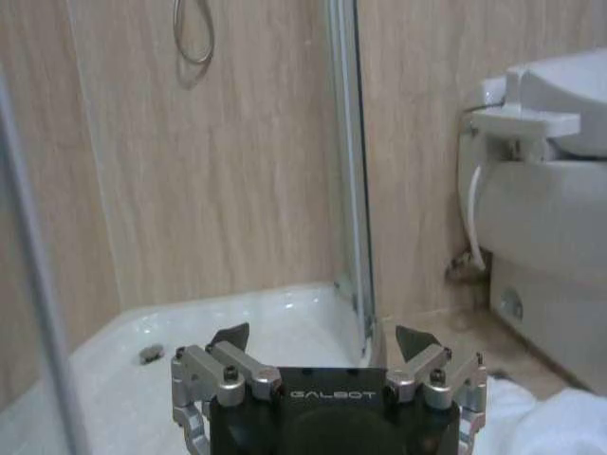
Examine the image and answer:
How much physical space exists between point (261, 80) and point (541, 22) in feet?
3.126

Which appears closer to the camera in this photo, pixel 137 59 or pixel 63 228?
pixel 63 228

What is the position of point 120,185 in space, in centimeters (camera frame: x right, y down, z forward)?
(-64.4, -12.3, 106.7)

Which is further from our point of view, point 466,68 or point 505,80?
point 466,68

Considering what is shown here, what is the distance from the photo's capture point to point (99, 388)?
81.5cm

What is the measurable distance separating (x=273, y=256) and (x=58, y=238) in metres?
0.634

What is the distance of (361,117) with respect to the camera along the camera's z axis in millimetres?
685

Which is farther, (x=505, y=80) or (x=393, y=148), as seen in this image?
(x=393, y=148)

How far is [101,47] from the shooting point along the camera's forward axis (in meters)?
1.011

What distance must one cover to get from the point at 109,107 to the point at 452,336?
4.170 ft

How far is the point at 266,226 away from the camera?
3.605 feet

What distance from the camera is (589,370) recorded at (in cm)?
71.0

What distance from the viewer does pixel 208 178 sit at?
1.076m

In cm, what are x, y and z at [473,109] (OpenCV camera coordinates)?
(52.1, -28.9, 96.4)

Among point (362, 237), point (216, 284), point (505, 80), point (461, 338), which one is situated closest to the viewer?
point (362, 237)

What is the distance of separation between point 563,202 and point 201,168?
1012mm

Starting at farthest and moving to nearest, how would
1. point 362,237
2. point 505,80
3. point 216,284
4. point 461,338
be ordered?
point 216,284 > point 461,338 > point 505,80 > point 362,237

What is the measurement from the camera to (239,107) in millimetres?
1051

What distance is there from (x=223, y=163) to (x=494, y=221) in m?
0.858

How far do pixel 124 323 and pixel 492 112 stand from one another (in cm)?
121.3

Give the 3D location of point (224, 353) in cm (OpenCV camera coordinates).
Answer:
(-4.3, 4.6, 15.9)

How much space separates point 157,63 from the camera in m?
1.025

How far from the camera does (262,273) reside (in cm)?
111.8
